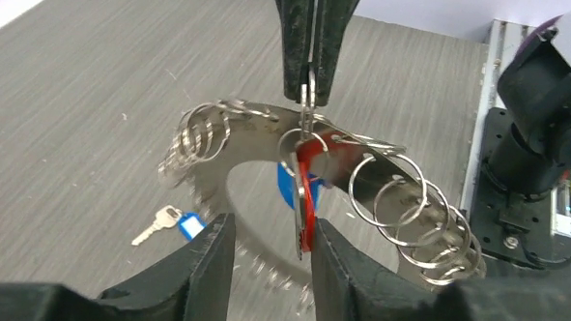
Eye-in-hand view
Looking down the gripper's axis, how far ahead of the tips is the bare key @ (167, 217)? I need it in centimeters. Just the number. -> 12.9
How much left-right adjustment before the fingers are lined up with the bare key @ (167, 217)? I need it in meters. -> left: 0.107
